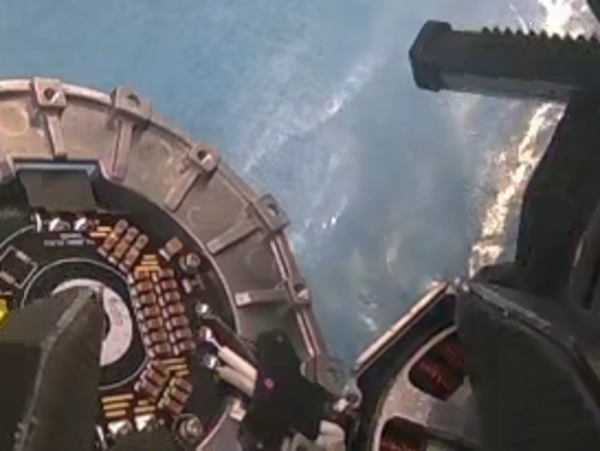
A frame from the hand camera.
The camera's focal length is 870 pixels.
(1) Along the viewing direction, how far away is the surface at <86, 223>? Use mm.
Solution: 146 millimetres
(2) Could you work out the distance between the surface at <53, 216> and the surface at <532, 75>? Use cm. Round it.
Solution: 9 centimetres
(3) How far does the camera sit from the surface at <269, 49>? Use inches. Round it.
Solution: 10 inches
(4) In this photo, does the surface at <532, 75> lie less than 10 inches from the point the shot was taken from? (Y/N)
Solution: Y
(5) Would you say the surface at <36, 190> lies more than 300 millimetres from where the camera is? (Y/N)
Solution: N
